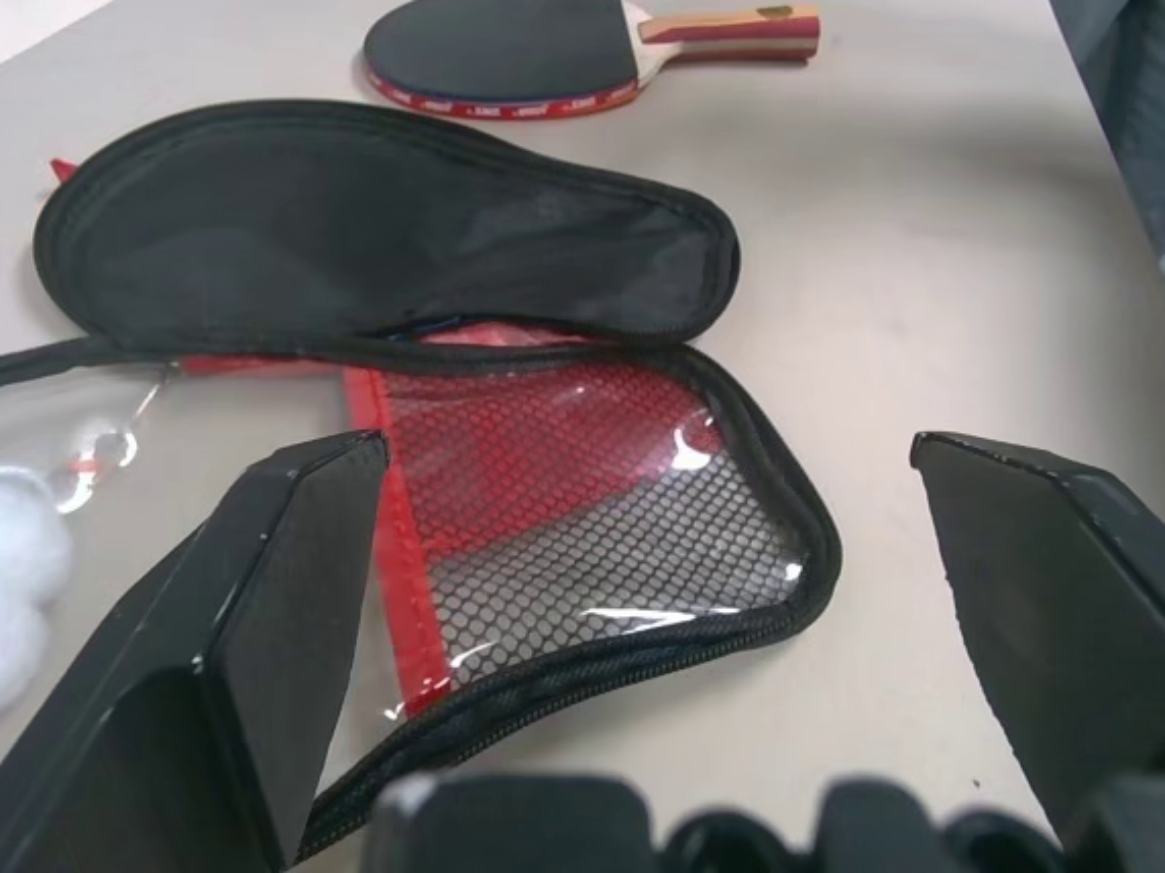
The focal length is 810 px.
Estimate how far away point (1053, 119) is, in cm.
39.9
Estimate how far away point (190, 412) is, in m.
0.246
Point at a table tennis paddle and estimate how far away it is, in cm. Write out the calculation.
Pixel: (504, 49)
Opposite edges: (365, 51), (815, 51)
Span in pixels = 815 - 365 = 450 px
Actual span ≈ 24.1 cm
Depth = focal length × actual span / span in pixels = 810 × 24.1 / 450 = 43.4 cm
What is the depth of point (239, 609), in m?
0.062
